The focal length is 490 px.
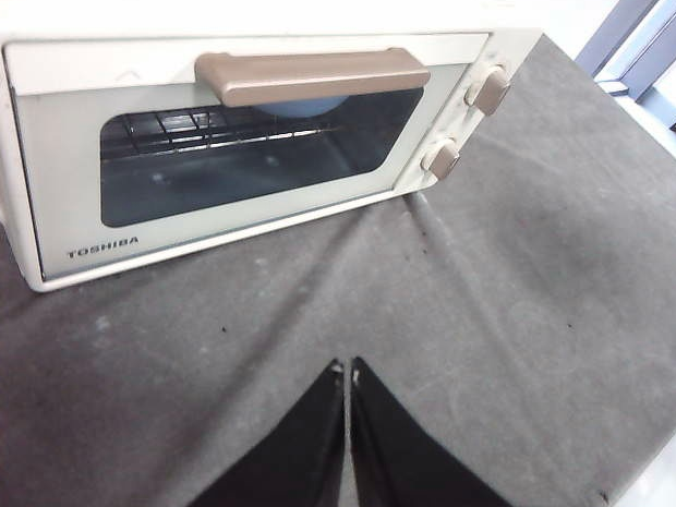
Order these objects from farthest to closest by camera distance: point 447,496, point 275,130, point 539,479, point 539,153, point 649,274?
point 539,153 → point 649,274 → point 275,130 → point 539,479 → point 447,496

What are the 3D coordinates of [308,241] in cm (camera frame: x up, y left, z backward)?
(1.1, 2.7, -44.0)

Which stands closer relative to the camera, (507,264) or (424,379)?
(424,379)

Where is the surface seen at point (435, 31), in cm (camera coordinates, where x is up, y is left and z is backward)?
(14.0, -6.1, -31.1)

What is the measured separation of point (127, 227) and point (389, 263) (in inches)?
9.22

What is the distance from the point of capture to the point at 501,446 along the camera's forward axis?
384mm

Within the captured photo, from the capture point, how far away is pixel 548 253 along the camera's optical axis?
1.818 feet

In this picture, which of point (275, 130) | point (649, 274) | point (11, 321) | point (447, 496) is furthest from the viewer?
point (649, 274)

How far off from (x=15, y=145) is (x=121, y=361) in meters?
0.15

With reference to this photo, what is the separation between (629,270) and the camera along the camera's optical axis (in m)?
0.59

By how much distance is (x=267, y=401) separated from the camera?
0.34m

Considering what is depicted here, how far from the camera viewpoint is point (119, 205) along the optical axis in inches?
11.93

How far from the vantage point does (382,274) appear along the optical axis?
0.45 meters

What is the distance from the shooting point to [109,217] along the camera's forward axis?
0.984 ft

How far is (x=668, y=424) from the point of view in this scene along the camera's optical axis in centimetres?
46.0

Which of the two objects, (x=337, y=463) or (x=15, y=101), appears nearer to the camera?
(x=337, y=463)

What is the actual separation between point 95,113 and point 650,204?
2.405ft

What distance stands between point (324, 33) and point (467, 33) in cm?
12.0

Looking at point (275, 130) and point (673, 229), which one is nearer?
point (275, 130)

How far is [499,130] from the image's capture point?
26.77 inches

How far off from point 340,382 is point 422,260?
1.254ft

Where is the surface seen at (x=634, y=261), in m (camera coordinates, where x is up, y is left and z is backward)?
(-0.009, -0.364, -0.604)

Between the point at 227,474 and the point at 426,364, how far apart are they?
0.35 metres
